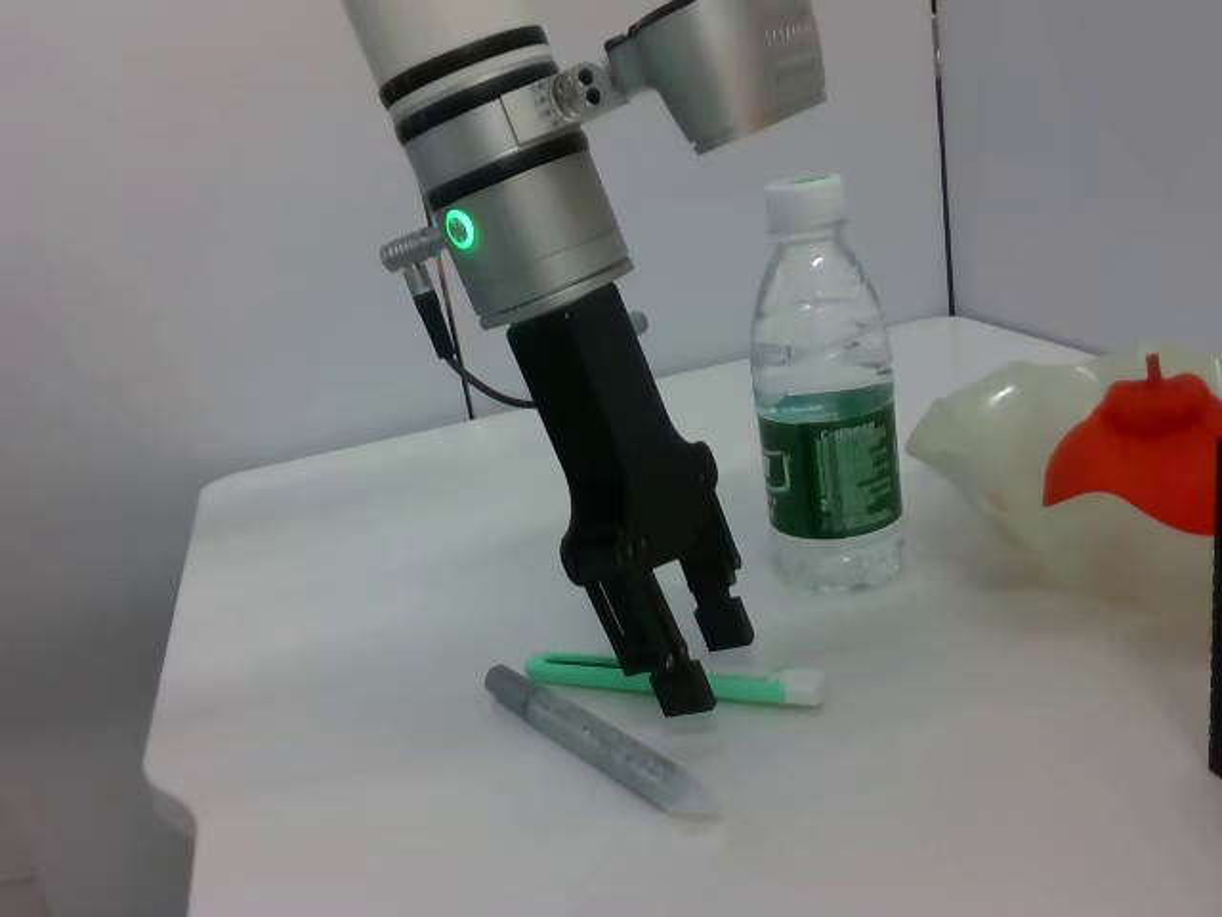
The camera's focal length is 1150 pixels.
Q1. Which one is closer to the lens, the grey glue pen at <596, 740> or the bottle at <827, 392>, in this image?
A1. The grey glue pen

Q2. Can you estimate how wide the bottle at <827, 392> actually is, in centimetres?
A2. 5.8 centimetres

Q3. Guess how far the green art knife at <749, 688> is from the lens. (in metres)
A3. 0.434 metres

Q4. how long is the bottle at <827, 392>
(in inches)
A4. 7.0 inches

